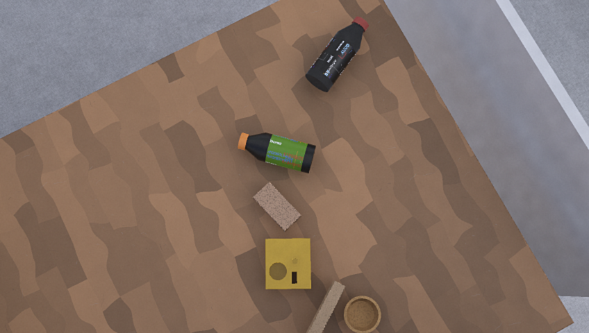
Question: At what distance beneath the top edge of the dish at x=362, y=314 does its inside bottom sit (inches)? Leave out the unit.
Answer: 0.9

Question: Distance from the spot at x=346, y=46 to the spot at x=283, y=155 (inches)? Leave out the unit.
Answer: 9.2

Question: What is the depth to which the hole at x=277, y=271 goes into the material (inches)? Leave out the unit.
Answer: 0.6

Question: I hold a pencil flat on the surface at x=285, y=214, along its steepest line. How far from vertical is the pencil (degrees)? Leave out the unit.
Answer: 90

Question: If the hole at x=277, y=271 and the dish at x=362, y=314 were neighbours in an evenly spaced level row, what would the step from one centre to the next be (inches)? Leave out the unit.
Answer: 6.5

